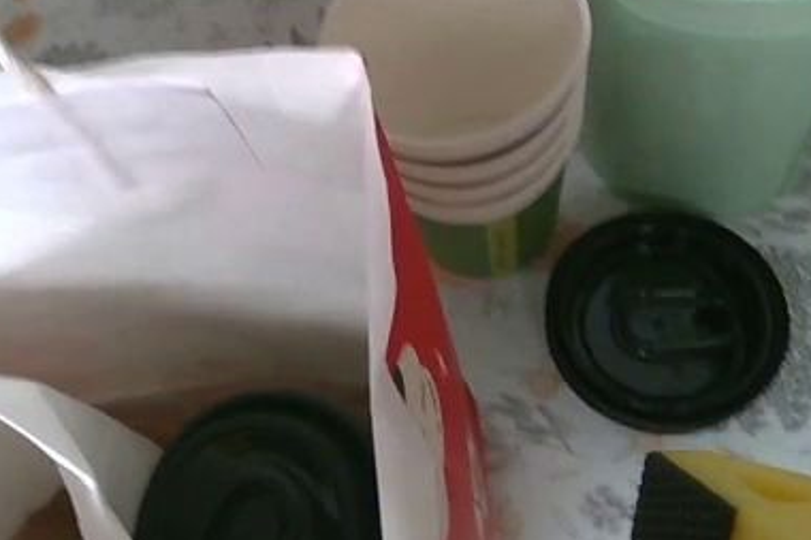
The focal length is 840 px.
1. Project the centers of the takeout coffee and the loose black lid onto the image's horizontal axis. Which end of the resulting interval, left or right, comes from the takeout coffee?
Left
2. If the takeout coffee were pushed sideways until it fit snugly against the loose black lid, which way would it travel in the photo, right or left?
Right
